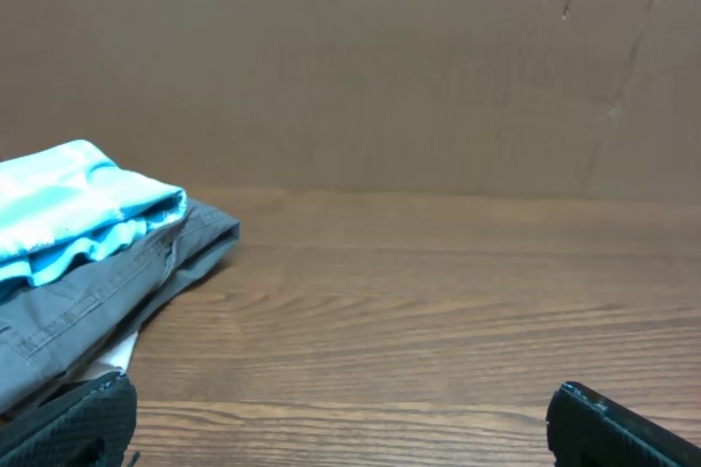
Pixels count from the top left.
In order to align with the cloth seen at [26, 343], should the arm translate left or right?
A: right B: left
B

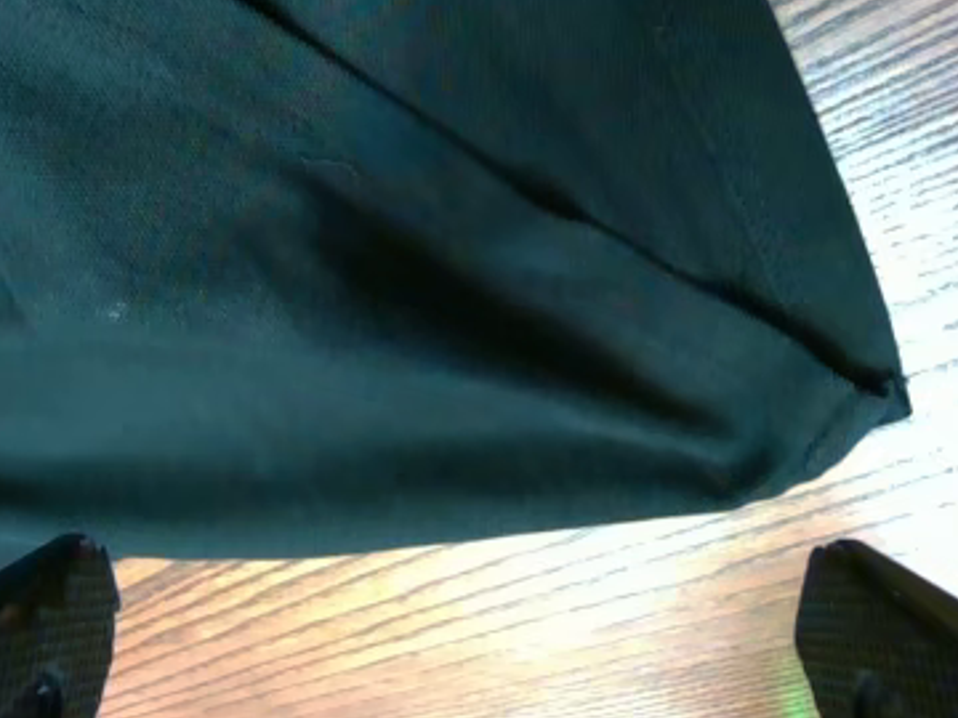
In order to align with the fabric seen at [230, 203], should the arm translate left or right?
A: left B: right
A

